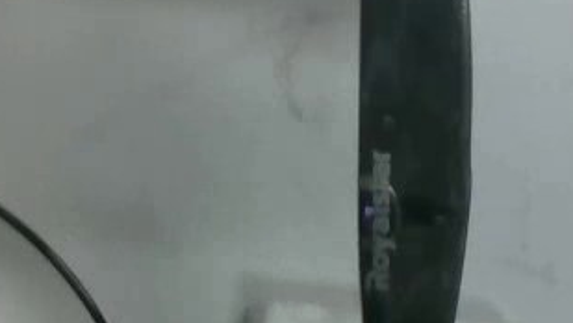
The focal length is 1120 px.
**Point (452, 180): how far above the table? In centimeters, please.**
13.5cm

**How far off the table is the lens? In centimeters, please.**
30.2cm

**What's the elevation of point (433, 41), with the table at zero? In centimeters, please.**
13.8cm

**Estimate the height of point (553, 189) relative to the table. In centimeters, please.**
0.0cm

